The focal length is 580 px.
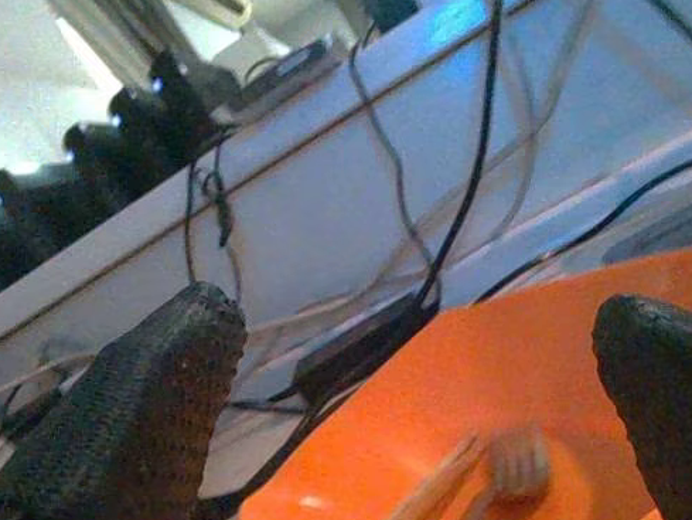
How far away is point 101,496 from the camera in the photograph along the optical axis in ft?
0.199

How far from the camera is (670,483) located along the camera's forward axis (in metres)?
0.078

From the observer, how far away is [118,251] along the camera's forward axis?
0.557 m

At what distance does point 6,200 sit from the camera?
60.7 cm

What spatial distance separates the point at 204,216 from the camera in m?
0.539

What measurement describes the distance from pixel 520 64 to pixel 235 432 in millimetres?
414

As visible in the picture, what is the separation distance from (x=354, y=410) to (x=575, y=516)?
0.374 ft

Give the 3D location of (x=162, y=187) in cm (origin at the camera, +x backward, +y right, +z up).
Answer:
(-52.5, -16.5, 6.5)

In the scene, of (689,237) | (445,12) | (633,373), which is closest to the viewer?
(633,373)

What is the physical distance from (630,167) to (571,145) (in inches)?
2.14

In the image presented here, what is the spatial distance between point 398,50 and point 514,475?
13.75 inches

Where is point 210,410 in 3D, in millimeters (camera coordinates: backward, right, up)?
(-91, -21, -24)

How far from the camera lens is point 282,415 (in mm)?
515

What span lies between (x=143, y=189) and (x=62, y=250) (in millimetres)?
106

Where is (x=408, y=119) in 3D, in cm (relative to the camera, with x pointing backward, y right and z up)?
(-47.8, 5.2, 11.7)

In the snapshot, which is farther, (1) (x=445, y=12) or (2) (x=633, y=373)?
(1) (x=445, y=12)

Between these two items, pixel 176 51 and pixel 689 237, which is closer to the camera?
pixel 689 237

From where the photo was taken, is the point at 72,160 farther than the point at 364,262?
Yes

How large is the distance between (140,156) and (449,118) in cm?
32.2

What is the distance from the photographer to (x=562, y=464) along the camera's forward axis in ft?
0.770

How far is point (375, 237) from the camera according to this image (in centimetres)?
50.9

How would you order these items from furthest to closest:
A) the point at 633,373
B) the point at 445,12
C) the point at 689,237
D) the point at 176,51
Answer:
the point at 176,51 → the point at 445,12 → the point at 689,237 → the point at 633,373

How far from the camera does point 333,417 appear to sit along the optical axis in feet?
0.928
